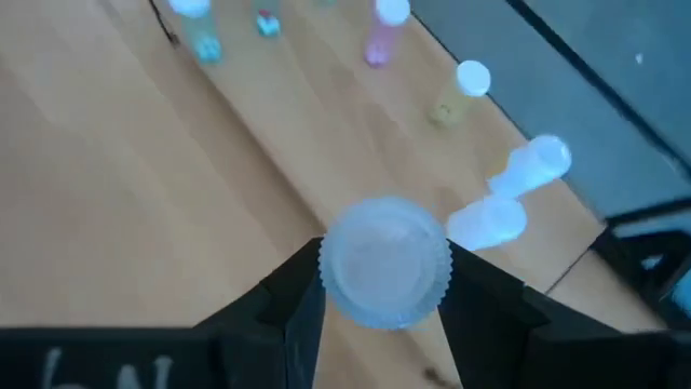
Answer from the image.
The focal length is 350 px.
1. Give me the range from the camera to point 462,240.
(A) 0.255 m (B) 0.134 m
A
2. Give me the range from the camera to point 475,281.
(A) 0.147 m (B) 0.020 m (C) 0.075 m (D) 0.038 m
C
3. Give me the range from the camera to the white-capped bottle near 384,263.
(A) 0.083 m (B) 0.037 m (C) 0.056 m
A
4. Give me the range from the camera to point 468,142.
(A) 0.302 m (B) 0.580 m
A
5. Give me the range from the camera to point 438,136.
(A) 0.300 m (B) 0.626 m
A
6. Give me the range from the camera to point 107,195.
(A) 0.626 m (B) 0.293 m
B
